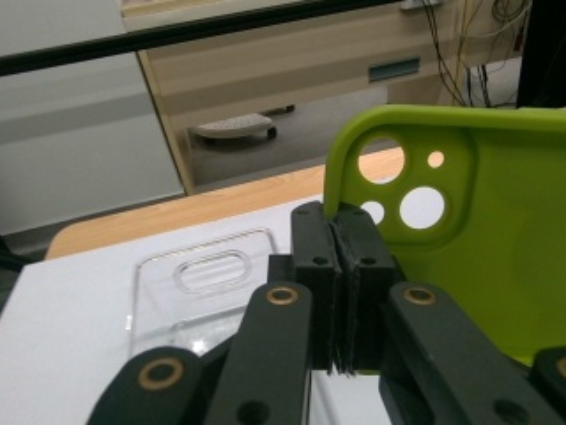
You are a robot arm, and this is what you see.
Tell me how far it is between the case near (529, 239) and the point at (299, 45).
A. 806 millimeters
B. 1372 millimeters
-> B.
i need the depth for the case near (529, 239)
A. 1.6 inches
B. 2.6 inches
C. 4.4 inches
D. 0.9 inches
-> C.
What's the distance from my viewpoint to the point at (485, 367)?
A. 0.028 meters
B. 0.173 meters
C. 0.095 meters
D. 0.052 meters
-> D.
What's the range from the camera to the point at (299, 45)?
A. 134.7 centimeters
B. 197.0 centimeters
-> A.
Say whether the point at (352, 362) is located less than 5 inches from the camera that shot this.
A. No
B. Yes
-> B.
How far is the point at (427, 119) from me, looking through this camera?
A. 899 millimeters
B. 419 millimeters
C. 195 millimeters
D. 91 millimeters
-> D.
